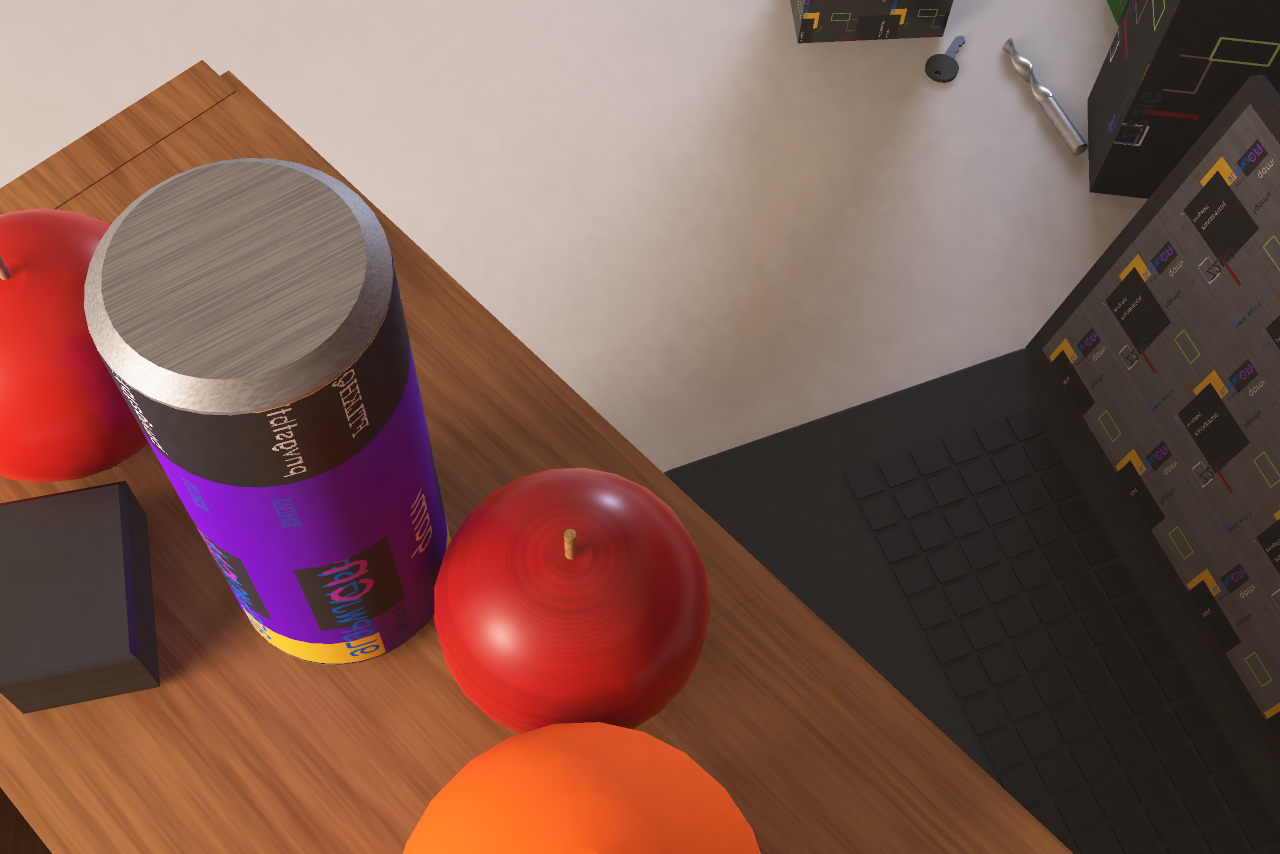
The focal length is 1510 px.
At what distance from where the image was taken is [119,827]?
0.34 metres

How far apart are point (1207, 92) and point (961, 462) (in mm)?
239

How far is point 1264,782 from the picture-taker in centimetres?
71.1

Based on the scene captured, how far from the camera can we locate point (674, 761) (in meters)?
0.30

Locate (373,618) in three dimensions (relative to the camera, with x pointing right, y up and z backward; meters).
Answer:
(-0.060, -0.043, -0.341)

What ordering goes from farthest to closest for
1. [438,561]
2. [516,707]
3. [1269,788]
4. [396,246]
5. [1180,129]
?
[1180,129] > [1269,788] > [396,246] > [438,561] > [516,707]

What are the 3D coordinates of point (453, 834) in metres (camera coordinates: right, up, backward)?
(-0.035, -0.077, -0.285)

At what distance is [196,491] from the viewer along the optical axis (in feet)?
0.93

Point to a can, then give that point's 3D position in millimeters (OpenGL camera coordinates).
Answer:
(279, 397), at (-60, 5, -250)

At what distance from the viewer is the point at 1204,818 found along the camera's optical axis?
70.1 centimetres

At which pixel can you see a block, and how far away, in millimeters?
(75,598), 347 millimeters

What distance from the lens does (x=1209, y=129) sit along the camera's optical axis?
686 millimetres

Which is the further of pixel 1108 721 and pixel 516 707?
pixel 1108 721

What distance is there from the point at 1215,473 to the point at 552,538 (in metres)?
0.49

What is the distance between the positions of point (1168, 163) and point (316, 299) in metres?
0.71

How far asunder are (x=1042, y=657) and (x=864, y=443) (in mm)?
141

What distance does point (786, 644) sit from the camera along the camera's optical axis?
370mm

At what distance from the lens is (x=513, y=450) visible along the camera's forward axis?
15.50 inches

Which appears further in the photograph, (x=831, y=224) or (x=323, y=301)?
(x=831, y=224)
